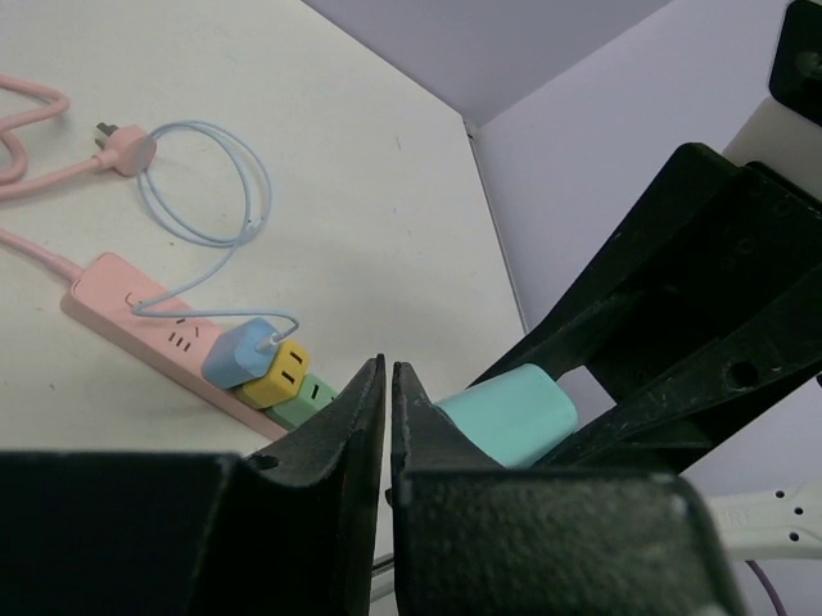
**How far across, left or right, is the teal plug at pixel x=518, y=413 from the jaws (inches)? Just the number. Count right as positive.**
+1.5

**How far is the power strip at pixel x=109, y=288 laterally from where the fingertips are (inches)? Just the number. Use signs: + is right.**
-7.6

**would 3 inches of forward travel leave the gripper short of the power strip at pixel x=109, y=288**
Yes

